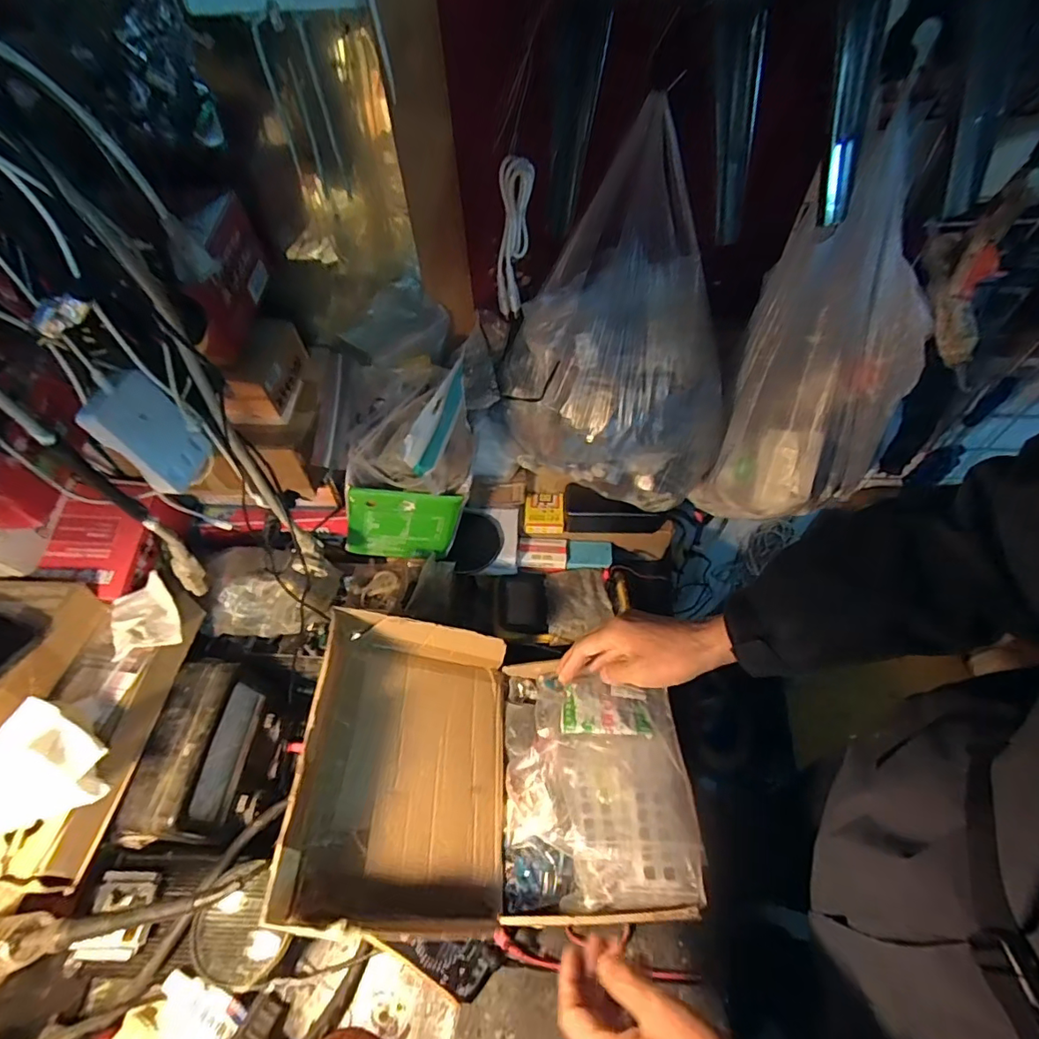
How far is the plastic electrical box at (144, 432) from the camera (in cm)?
36.9
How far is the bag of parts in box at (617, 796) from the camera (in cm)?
55.2
